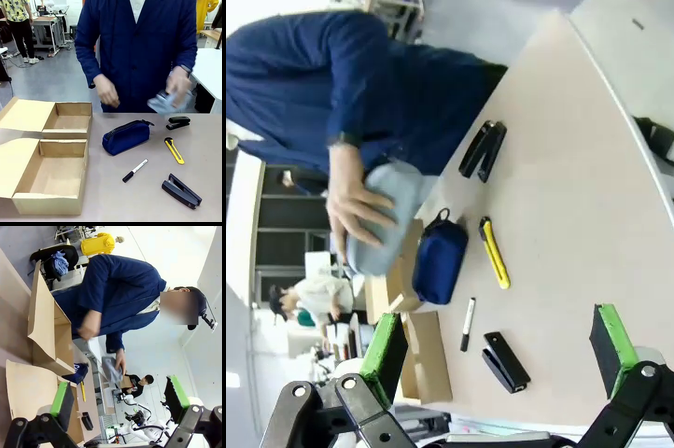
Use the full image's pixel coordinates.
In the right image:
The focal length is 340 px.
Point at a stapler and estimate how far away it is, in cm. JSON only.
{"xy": [506, 361], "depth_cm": 54.7}
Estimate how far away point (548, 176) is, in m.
0.49
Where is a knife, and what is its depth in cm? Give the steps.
Position in the image: (494, 254)
Edge pixels: (482, 217), (505, 288)
Size in the image = sqrt((505 - 482)^2 + (288 - 217)^2) = 75 px
Real size: about 14.2 cm
Depth = focal length * real size / size in the image = 340 * 14.2 / 75 = 64.4 cm
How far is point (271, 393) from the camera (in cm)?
474.9
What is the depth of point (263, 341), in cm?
507.4
